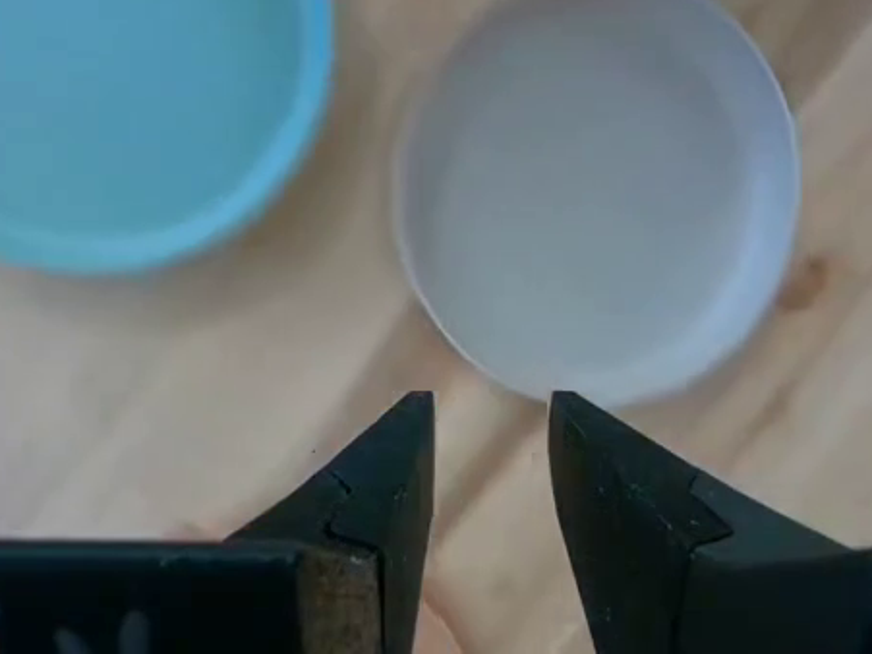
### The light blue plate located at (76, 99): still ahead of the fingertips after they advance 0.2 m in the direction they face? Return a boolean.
false

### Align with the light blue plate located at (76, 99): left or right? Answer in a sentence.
The side of the gripper that the light blue plate located at (76, 99) is on is the left.

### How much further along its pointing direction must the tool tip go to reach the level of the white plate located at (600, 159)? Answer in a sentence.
Only counting the approach direction, the white plate located at (600, 159) is forward of the fingertip plane by 20 cm.

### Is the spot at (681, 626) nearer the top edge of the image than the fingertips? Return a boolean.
False.

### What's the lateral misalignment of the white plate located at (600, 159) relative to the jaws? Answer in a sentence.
For the fingers to line up with the white plate located at (600, 159), the hand should shift 6 cm to the right.

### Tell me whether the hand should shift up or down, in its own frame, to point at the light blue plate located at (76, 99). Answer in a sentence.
To aim directly at the light blue plate located at (76, 99), the end effector must shift, in its own frame, up.

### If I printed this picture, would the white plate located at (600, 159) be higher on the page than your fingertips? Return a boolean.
True.

